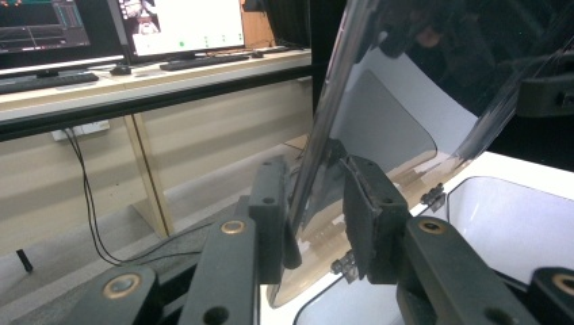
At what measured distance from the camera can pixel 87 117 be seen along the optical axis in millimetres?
732

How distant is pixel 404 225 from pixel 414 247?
0.037ft

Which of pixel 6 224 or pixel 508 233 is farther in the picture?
pixel 6 224

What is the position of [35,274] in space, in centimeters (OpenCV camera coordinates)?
(-107.4, 47.5, 124.5)

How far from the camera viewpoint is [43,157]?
3.218 ft

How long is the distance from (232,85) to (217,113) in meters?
0.439

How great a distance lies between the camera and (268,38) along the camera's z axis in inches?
75.29

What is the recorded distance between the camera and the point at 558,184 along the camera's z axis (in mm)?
404

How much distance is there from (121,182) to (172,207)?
0.488 meters

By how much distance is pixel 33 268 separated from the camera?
1.270 meters

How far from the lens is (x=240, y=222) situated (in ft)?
0.239

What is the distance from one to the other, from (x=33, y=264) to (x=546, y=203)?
1.750 meters

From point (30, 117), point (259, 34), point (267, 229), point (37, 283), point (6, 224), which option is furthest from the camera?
point (259, 34)

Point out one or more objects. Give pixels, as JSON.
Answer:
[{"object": "clear panel", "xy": [379, 102]}]

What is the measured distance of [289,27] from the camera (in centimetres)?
181.8

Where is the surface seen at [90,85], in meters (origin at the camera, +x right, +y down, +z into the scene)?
(-0.724, -0.282, 1.068)

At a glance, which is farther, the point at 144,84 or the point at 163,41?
the point at 163,41

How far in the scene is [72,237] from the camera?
143.7 centimetres
